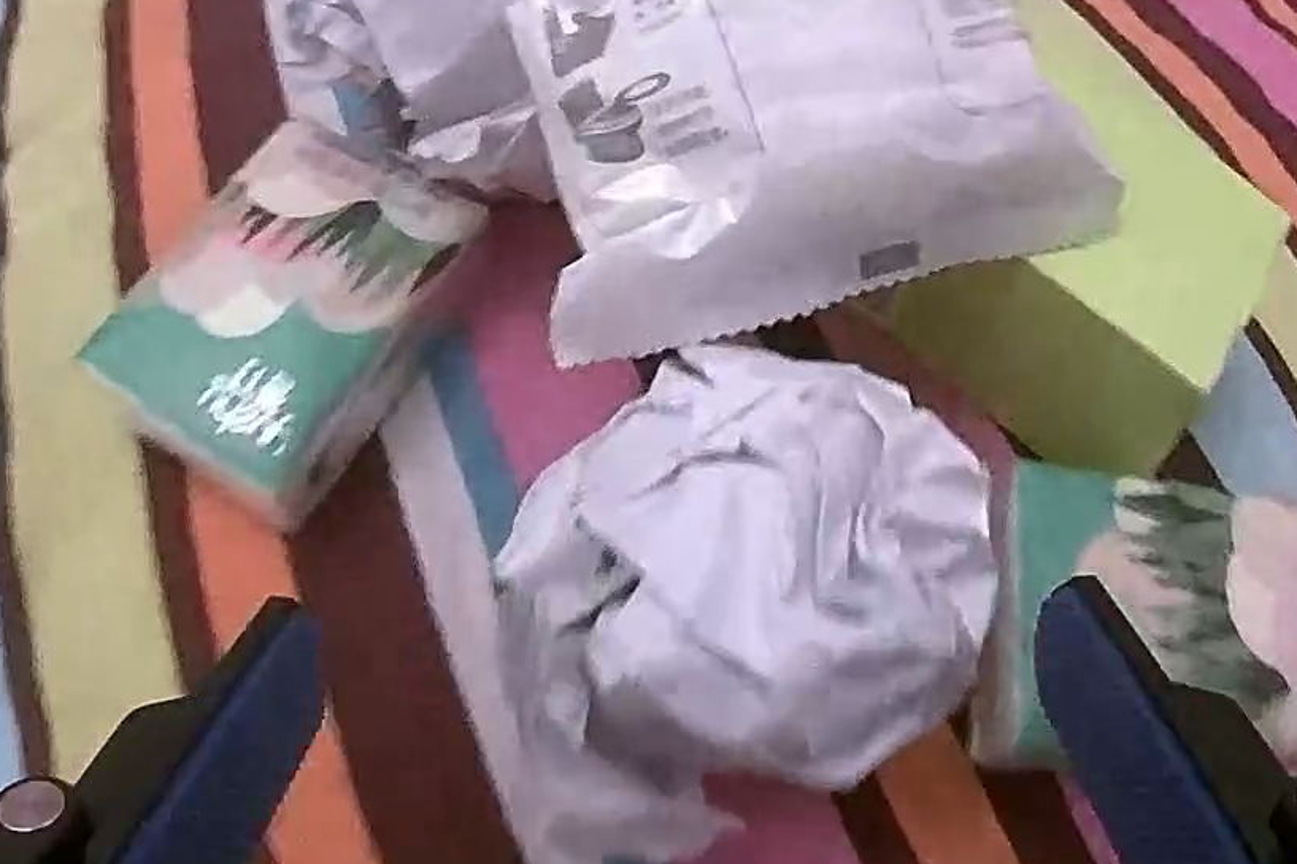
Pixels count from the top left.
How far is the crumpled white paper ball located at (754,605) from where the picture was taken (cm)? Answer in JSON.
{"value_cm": 11}
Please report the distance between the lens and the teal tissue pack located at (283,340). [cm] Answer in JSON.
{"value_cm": 16}
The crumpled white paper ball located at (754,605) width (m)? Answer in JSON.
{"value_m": 0.07}
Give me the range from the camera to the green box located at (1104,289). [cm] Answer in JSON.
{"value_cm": 15}
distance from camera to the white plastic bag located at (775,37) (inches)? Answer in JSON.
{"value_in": 5}
